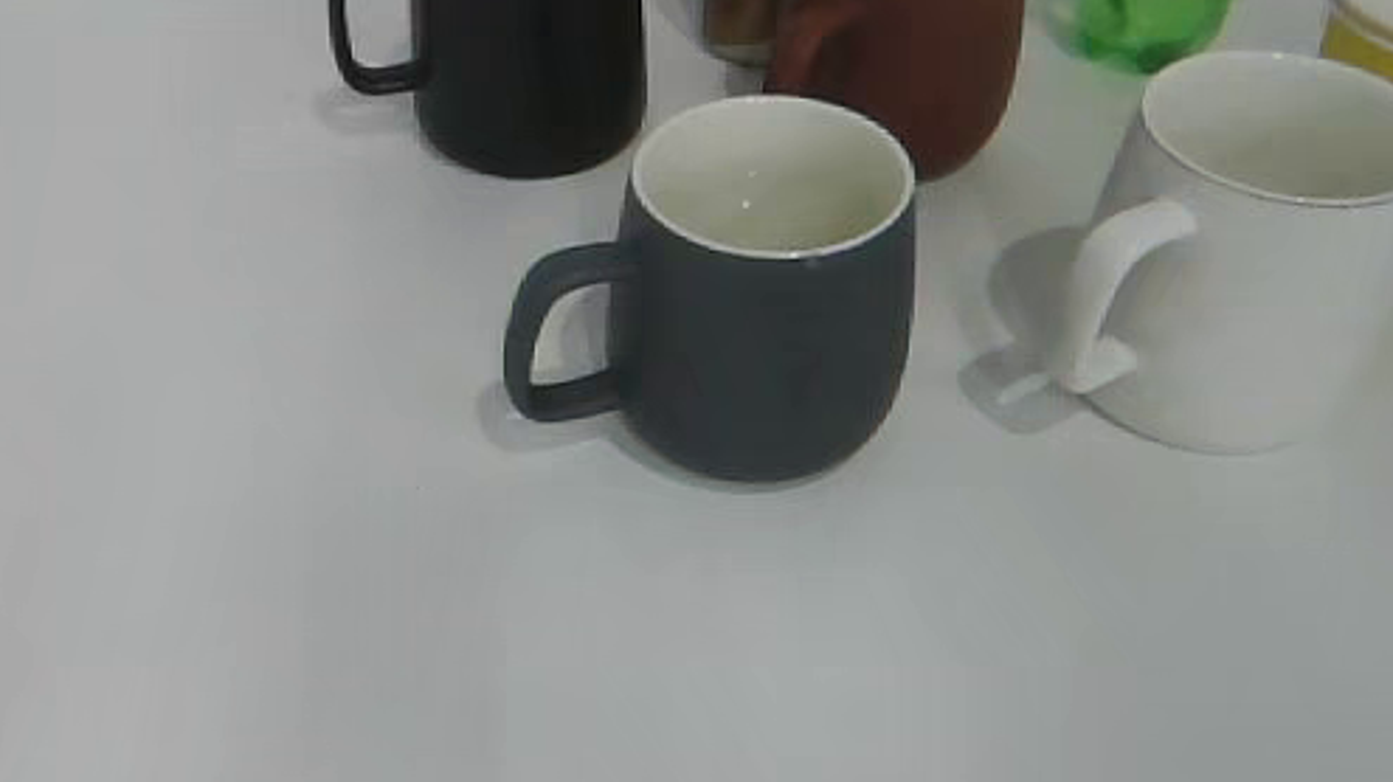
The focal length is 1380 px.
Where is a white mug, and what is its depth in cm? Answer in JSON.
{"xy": [1262, 243], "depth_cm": 36.8}
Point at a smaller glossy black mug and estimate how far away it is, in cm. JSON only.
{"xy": [527, 57], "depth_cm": 48.7}
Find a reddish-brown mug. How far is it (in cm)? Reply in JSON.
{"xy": [916, 46], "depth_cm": 47.4}
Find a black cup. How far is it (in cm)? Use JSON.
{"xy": [772, 285], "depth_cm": 35.4}
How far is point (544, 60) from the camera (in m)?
0.488
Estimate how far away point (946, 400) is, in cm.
43.1
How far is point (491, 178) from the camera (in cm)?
51.9
